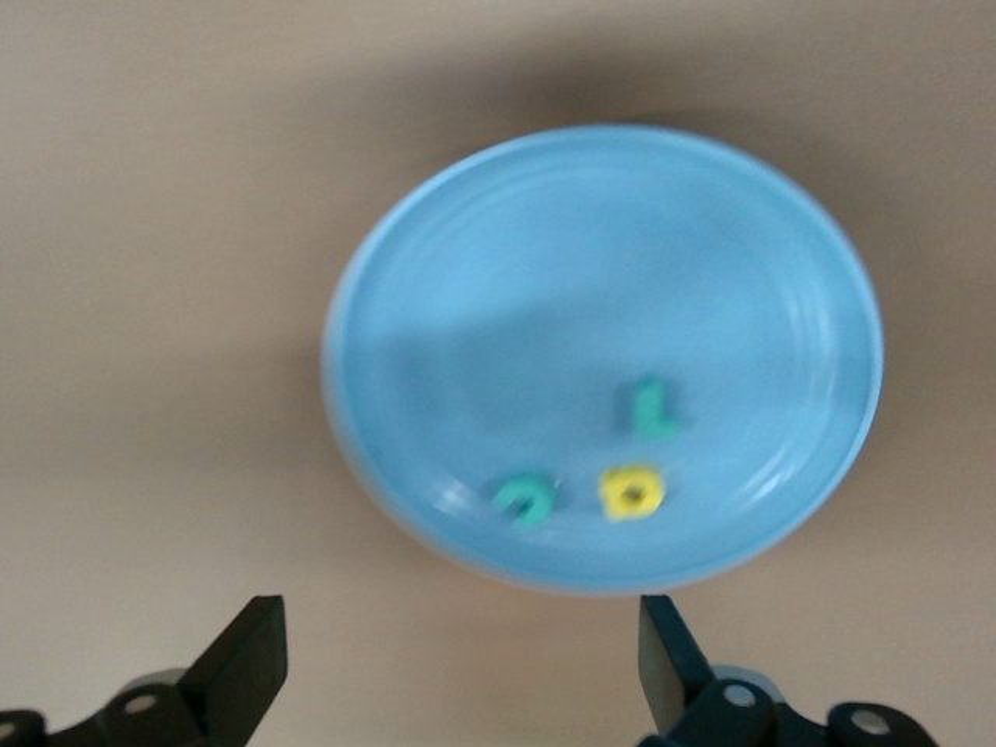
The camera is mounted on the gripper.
**Quick one: gripper-relative move to the blue plate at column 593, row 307, all three components? (Unit: centimeters) Digits only. Count right and up and forward as positive.**
(4.3, 8.4, 6.3)

